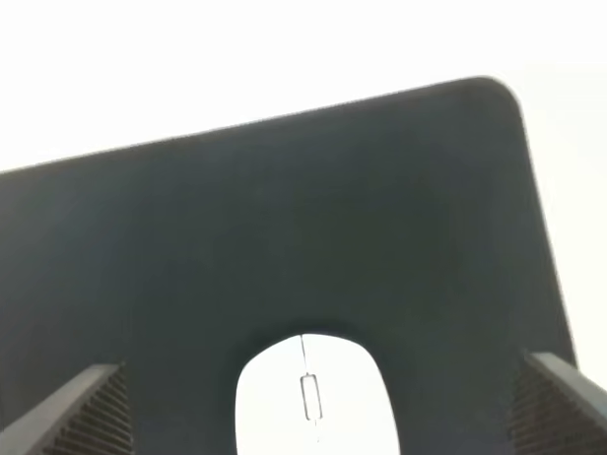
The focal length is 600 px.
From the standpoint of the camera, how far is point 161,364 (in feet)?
0.772

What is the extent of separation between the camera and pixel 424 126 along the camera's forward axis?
0.247m

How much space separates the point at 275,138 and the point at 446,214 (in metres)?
0.076

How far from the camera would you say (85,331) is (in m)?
0.233

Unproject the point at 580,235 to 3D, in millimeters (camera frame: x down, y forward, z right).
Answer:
(3, 253, 116)

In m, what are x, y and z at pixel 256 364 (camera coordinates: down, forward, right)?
(0.055, 0.239, -0.019)

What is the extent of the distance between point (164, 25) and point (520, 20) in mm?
147

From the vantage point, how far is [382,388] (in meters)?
0.242

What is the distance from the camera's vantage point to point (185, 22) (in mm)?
236

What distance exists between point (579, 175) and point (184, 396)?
185 mm

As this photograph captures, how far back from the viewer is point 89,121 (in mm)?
232

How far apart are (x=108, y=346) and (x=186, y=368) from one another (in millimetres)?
31

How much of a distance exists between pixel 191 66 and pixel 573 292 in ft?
0.594

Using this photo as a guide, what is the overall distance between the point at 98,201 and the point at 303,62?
98 mm

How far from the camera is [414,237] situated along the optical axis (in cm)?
24.4

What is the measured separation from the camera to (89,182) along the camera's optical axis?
0.766ft

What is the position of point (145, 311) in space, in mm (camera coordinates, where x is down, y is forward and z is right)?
(33, 235, -62)

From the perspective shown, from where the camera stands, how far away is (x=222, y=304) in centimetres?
23.8
